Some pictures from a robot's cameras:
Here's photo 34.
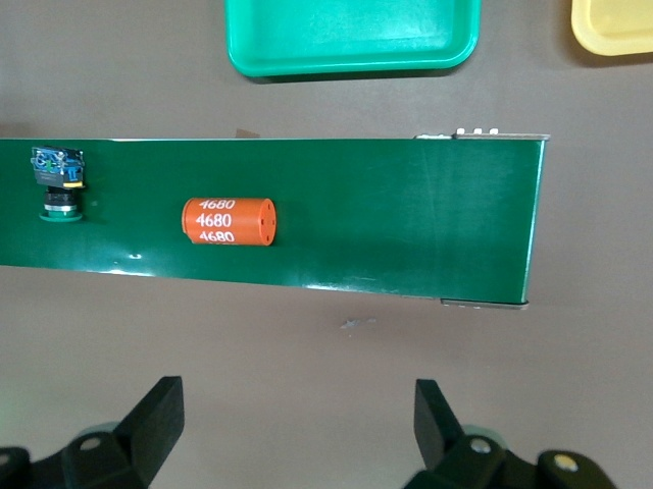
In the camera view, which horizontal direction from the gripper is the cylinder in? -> left
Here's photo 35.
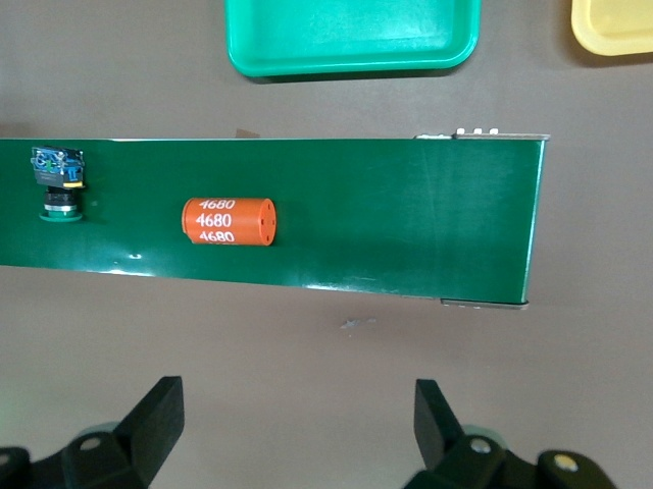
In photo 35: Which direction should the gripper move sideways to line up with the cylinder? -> left
